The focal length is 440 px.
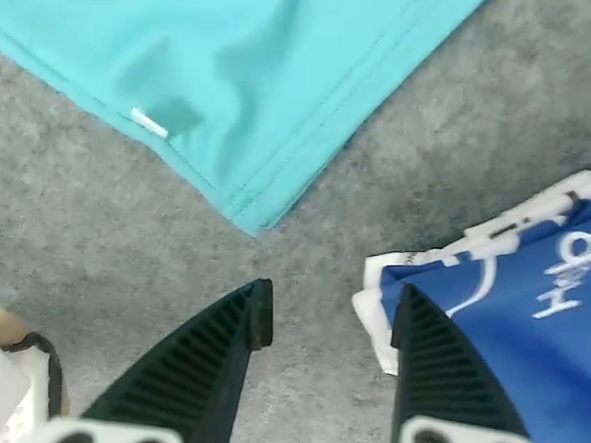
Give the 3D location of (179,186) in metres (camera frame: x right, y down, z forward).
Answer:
(-0.051, -0.015, 0.194)

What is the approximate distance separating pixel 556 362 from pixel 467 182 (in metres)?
0.09

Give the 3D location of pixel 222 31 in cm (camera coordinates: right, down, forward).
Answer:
(-2.8, -7.2, 16.8)

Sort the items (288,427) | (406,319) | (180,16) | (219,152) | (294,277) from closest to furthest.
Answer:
1. (406,319)
2. (180,16)
3. (219,152)
4. (294,277)
5. (288,427)

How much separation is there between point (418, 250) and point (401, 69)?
0.272 ft

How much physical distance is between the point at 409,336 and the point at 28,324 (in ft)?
0.66

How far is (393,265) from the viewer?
0.608 ft

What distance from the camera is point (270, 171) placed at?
0.628 ft

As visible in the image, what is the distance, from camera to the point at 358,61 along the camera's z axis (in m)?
0.17

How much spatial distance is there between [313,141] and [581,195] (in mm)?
112

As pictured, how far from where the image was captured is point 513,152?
7.37 inches

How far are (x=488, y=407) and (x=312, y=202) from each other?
0.13 m

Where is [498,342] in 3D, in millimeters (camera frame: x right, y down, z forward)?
(87, 52, 188)

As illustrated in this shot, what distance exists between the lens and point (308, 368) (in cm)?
23.8

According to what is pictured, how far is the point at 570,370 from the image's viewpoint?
0.20m

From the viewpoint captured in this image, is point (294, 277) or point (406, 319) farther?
point (294, 277)

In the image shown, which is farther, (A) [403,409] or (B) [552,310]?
(B) [552,310]

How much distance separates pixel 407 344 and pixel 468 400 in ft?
0.07

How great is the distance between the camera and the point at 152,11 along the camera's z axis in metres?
0.17

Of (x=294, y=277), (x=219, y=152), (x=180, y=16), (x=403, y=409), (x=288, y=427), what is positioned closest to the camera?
(x=403, y=409)

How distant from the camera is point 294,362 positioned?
9.30 inches

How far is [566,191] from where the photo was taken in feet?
0.60
